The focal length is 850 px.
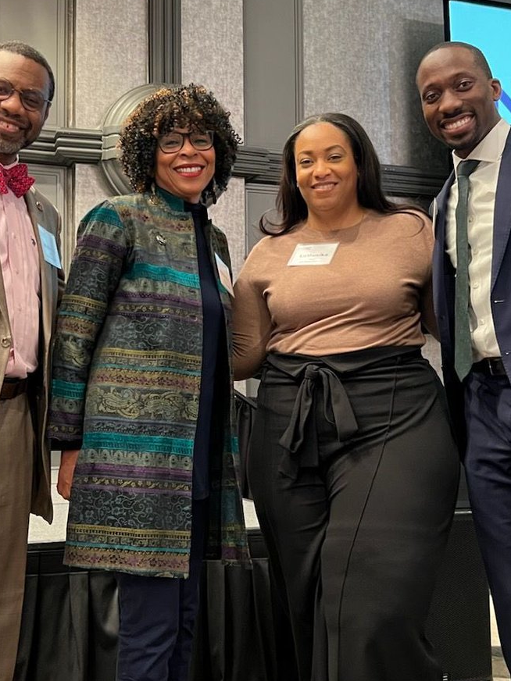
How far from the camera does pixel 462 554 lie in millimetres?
2952

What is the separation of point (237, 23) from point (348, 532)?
3837 mm

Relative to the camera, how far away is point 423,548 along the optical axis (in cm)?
171

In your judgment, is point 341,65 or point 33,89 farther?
point 341,65

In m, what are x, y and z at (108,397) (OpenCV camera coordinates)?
(-0.31, 0.12, 1.78)

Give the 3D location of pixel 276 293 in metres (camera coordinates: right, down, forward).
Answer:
(0.05, -0.11, 1.93)

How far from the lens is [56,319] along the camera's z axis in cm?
191

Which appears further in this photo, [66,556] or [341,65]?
[341,65]

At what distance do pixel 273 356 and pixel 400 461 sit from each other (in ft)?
1.26

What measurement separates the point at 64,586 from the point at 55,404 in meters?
1.02

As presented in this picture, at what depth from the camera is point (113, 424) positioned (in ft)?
5.82

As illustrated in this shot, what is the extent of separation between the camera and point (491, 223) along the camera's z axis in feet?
6.10

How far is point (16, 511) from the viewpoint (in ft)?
5.92

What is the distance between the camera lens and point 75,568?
2.59 meters

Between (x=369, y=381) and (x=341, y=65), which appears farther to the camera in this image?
(x=341, y=65)

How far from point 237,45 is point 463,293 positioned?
3.44 meters

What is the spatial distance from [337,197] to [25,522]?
1.00 meters

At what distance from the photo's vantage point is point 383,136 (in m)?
5.28

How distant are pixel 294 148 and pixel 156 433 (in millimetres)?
738

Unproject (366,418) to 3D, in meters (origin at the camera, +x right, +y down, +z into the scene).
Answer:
(0.23, 0.16, 1.79)

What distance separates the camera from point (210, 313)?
192cm
